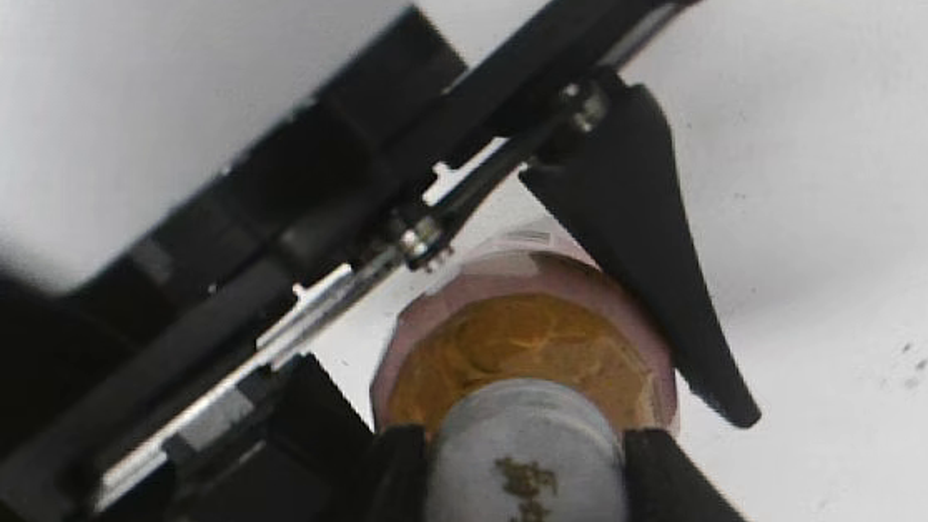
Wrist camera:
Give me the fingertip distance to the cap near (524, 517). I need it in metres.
0.015
